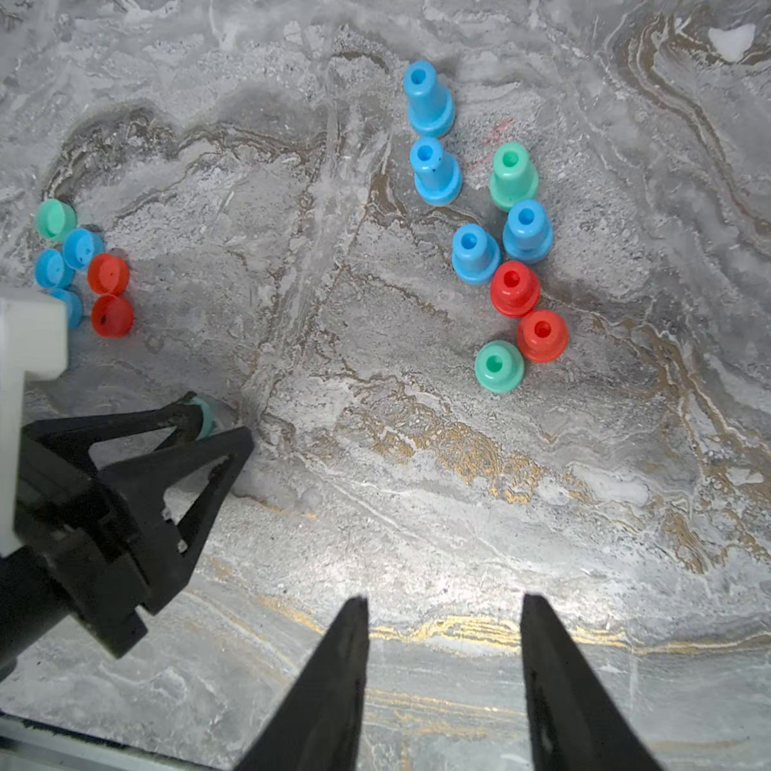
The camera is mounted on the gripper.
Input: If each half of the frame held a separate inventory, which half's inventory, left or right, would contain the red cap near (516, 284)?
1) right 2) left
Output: 1
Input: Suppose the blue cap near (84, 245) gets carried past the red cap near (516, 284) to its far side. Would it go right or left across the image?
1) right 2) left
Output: 1
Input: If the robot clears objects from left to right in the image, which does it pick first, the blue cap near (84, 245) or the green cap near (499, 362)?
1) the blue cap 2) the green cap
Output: 1
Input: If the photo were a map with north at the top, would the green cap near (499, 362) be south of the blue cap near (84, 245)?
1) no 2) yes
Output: 2
